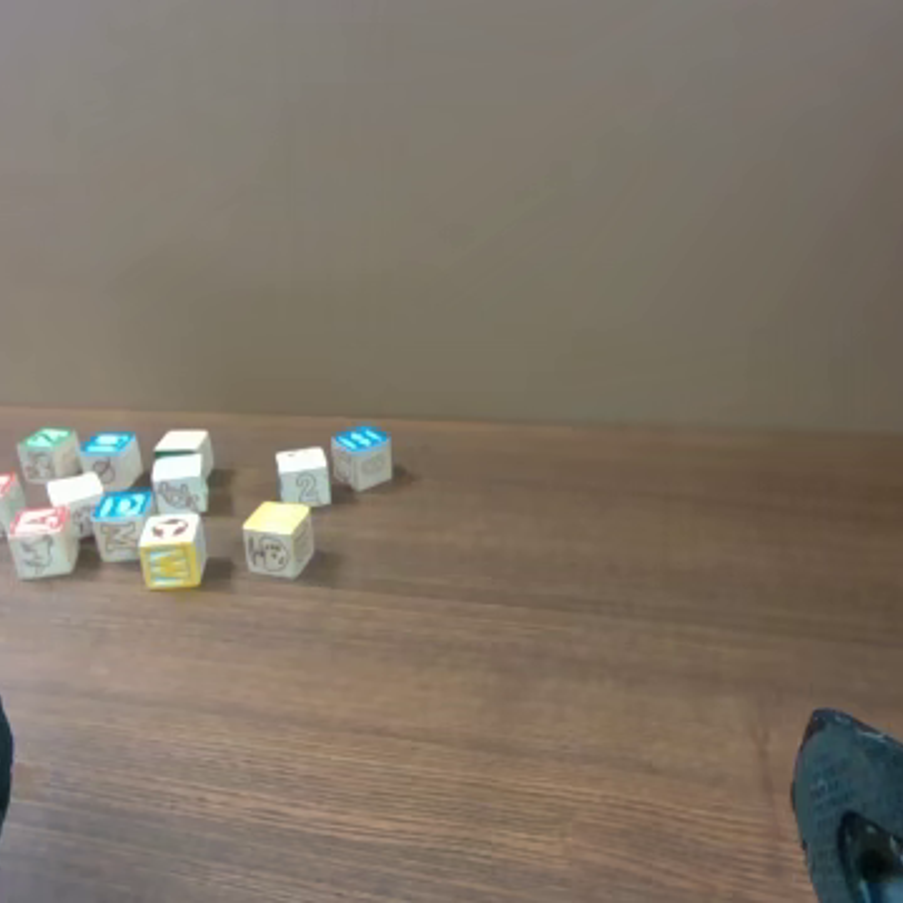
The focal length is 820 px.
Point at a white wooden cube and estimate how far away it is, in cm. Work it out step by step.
Pixel: (41, 528)
Opposite edges: (11, 546), (76, 540)
Size in the image = sqrt((76 - 11)^2 + (546 - 540)^2) = 65 px
Real size ≈ 3.7 cm
Distance from the camera = focal length * real size / size in the image = 820 * 3.7 / 65 = 46.7 cm
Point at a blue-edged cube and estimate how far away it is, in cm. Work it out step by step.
Pixel: (124, 510)
Opposite edges: (122, 492), (122, 560)
Size in the image = 560 - 492 = 68 px
Real size ≈ 3.9 cm
Distance from the camera = focal length * real size / size in the image = 820 * 3.9 / 68 = 47.0 cm
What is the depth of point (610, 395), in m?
0.61
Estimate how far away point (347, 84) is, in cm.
55.3
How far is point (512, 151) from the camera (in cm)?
55.1
